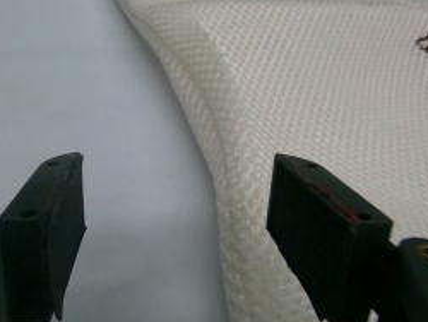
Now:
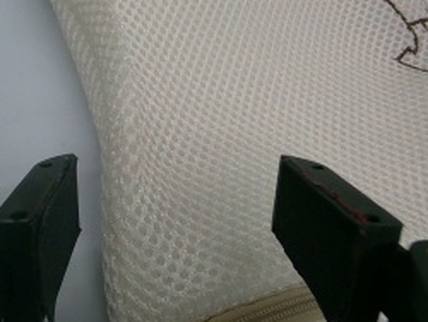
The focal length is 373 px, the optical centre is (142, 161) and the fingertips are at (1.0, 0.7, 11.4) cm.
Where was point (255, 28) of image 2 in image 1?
[341, 84]
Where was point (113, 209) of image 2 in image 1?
[237, 230]
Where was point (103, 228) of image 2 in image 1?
[224, 250]
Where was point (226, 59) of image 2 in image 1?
[317, 109]
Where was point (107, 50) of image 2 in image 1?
[220, 93]
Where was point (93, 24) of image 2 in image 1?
[204, 72]
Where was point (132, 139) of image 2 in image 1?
[252, 168]
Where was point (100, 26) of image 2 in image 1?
[212, 73]
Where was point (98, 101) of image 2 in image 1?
[210, 137]
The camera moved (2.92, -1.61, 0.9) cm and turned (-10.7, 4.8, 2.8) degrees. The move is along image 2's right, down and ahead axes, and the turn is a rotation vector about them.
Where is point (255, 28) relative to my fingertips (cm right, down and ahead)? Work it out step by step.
In image 1: (341, 84)
Lens distortion: small
With the camera's turn undone = (341, 84) rotated by (10.7, -4.8, -2.8) degrees = (307, 3)
Shift in x = 307 - 255 = 52 px
Pixels from centre = 307 - 142 = 165 px
Depth = (focal length · move right - pixels from centre · move ahead) / shift = (373 · 2.92 - 165 · 0.9) / 52 = (1089.16 - 148.5) / 52 = 940.66 / 52 = 18.1 cm
Right of the camera = (x - centre x) · depth / focal length = (255 - 142) · 18.1 / 373 = 5.5 cm
Down from the camera = (y - centre y) · depth / focal length = (28 - 161) · 18.1 / 373 = -6.5 cm
Offset = (right, down, depth) - fingertips = (5.5, -6.5, 18.1) - (1.0, 0.7, 11.4) = (4.5, -7.2, 6.7) cm
Between the fingers? no
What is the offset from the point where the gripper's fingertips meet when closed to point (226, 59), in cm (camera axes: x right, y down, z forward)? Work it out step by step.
In image 1: (317, 109)
Lens distortion: small
With the camera's turn undone = (317, 109) rotated by (10.7, -4.8, -2.8) degrees = (283, 30)
Shift in x = 283 - 226 = 57 px
Pixels from centre = 283 - 142 = 141 px
Depth = (focal length · move right - pixels from centre · move ahead) / shift = (373 · 2.92 - 141 · 0.9) / 57 = (1089.16 - 126.9) / 57 = 962.26 / 57 = 16.9 cm
Right of the camera = (x - centre x) · depth / focal length = (226 - 142) · 16.9 / 373 = 3.8 cm
Down from the camera = (y - centre y) · depth / focal length = (59 - 161) · 16.9 / 373 = -4.6 cm
Offset = (right, down, depth) - fingertips = (3.8, -4.6, 16.9) - (1.0, 0.7, 11.4) = (2.8, -5.3, 5.5) cm
Between the fingers? no
